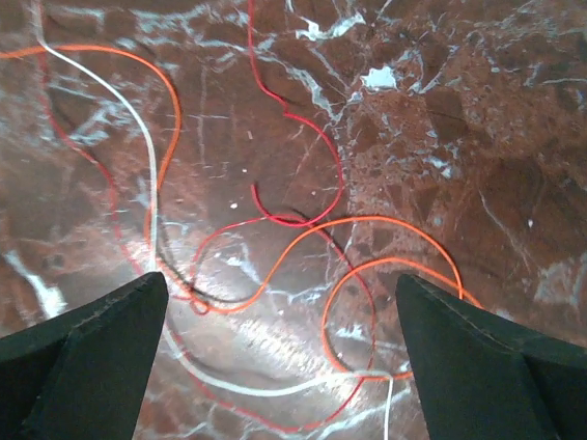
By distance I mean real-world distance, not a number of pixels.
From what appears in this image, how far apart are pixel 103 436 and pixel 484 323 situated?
0.328 ft

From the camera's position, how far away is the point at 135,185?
28.6 centimetres

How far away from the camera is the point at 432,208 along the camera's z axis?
0.825 feet

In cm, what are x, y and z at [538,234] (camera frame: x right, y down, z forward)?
(14.5, 0.8, 24.2)

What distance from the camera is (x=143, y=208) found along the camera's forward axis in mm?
287

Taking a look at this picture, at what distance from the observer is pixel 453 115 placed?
24.4cm

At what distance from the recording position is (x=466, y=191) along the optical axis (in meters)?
0.247

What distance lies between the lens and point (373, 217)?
25.8cm

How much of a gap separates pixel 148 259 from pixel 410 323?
0.681ft

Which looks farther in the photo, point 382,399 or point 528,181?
point 382,399

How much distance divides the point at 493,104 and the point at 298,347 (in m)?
0.194

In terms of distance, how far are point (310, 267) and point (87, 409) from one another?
0.612ft

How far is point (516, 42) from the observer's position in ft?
0.769

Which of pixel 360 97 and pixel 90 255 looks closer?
pixel 360 97

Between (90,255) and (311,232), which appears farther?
(90,255)

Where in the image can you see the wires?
(282, 256)

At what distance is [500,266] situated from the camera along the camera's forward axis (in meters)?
0.247

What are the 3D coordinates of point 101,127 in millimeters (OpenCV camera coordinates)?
(-137, -66, 286)
